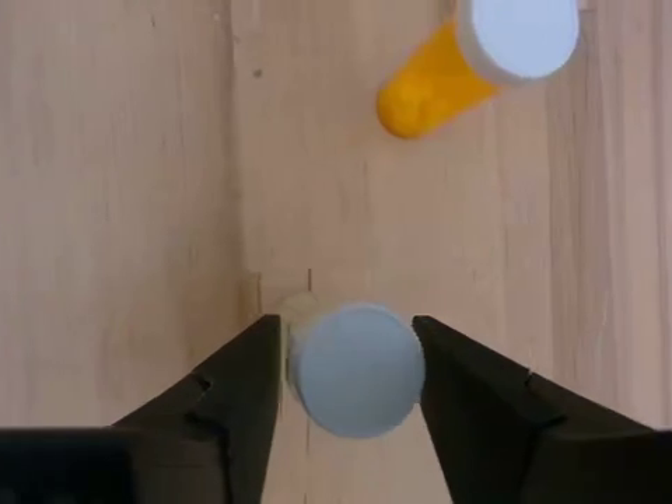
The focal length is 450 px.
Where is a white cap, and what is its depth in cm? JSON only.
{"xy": [518, 34], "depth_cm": 9.2}
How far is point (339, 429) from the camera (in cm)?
8.1
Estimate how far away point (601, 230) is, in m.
0.17
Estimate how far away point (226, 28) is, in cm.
14.1
